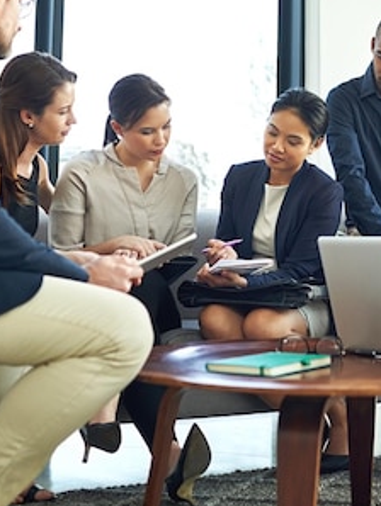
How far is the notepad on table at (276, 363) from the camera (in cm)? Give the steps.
Endpoints: (205, 364), (331, 363)
Physical size ≈ 21.9 cm
Size in the image = √((331 − 205)² + (364 − 363)²) = 126 px
Focal length ≈ 1090 px
Depth = focal length × physical size ÷ size in the image = 1090 × 21.9 ÷ 126 = 189.5 cm
